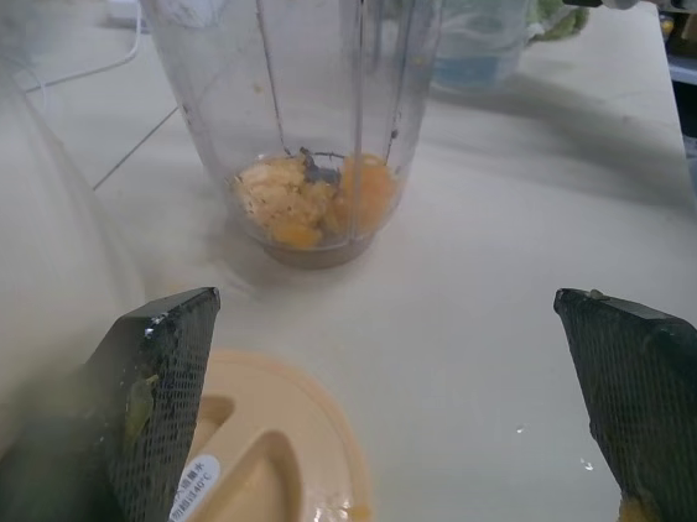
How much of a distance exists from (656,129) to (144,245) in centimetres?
37.8

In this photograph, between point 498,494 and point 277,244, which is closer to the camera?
point 498,494

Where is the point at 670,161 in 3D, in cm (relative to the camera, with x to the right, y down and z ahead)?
(22.7, -7.1, 34.4)

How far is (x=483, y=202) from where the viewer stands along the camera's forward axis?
31.1cm

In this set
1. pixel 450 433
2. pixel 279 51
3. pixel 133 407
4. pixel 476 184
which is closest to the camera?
pixel 133 407

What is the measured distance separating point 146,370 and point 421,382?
17.5cm

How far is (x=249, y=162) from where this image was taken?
20.7 cm

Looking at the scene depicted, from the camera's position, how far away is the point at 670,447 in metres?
0.07

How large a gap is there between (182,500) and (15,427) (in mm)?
87

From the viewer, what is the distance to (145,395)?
2.50 inches

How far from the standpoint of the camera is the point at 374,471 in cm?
19.6

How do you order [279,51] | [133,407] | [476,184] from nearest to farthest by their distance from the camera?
[133,407] → [279,51] → [476,184]

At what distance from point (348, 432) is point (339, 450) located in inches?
0.55

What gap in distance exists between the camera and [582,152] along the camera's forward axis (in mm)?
350

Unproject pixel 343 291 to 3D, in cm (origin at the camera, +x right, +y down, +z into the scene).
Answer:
(-0.3, 1.6, 26.3)

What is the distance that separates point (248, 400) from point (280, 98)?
11.7cm

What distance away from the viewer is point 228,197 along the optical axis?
23.3cm

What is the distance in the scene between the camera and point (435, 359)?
0.23m

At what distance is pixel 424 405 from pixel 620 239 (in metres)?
0.17

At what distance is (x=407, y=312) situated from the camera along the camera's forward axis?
25.3 centimetres

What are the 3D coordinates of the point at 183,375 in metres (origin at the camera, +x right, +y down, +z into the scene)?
(-0.027, 0.019, 0.079)

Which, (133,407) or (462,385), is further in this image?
(462,385)

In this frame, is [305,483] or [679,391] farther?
[305,483]
